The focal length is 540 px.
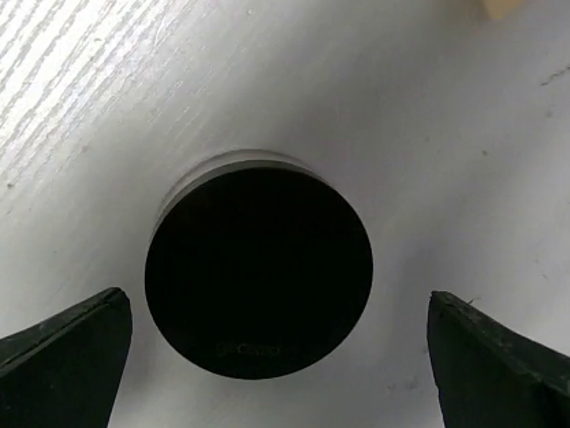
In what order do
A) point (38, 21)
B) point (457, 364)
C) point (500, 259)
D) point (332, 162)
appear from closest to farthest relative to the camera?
1. point (457, 364)
2. point (38, 21)
3. point (332, 162)
4. point (500, 259)

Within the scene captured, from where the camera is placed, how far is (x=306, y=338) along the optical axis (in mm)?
153

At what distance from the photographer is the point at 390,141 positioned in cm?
16.9

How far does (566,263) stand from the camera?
0.19m

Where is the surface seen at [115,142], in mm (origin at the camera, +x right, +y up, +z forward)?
(-48, 20, 154)

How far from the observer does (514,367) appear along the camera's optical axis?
8.8 centimetres

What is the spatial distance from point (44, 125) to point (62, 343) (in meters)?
0.07

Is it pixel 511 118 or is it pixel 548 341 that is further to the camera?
pixel 548 341

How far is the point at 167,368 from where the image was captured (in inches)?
6.95

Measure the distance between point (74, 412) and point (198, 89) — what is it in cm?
9.0

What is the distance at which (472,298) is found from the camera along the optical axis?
19.1cm

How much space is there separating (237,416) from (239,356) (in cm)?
4.8

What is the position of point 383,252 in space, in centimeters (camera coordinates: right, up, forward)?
(3.3, -1.3, 17.9)

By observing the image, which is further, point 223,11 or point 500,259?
point 500,259

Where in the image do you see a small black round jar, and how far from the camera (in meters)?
(259, 272), 0.145 meters

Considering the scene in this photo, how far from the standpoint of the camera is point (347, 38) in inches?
6.20

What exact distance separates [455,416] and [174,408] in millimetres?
101

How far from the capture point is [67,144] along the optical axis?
0.15 meters
